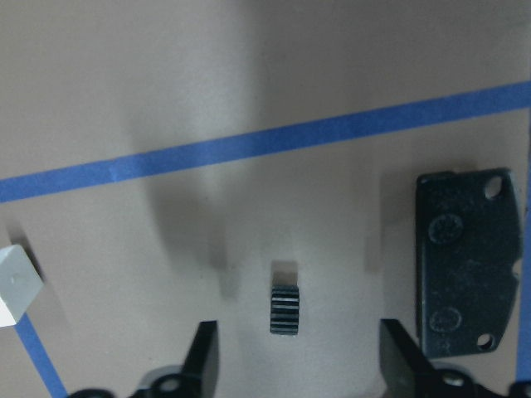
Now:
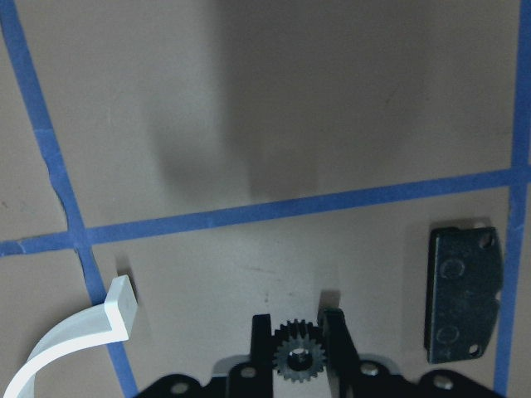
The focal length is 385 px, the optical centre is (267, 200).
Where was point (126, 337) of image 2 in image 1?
[12, 322]
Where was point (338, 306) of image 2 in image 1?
[296, 283]
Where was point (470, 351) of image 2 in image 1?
[480, 342]
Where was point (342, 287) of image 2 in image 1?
[298, 258]
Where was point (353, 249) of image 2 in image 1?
[308, 206]
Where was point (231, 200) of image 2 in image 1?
[136, 142]
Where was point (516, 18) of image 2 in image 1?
out of view
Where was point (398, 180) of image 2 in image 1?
[364, 105]
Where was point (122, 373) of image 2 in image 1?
[41, 365]
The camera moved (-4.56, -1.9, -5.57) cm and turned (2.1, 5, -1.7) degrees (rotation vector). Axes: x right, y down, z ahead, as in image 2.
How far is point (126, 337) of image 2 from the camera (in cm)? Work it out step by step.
Match in image 1: (12, 322)
Lens distortion: small
With the camera's turn undone = (12, 322) rotated by (-2.1, -5, 1.7) degrees = (-47, 338)
Shift in x = -47 - 126 = -173 px
Pixels from centre = -47 - 267 = -314 px
Depth = (focal length * move right - pixels from centre * move ahead) / shift = (385 * (-4.56) - (-314) * (-5.57)) / (-173) = (-1755.6 - 1748.98) / (-173) = -3504.58 / (-173) = 20.3 cm
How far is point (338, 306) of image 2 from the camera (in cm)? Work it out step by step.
Match in image 1: (296, 283)
Lens distortion: small
With the camera's turn undone = (296, 283) rotated by (-2.1, -5, 1.7) degrees = (260, 298)
Shift in x = 260 - 338 = -78 px
Pixels from centre = 260 - 267 = -7 px
Depth = (focal length * move right - pixels from centre * move ahead) / shift = (385 * (-4.56) - (-7) * (-5.57)) / (-78) = (-1755.6 - 38.99) / (-78) = -1794.59 / (-78) = 23.0 cm
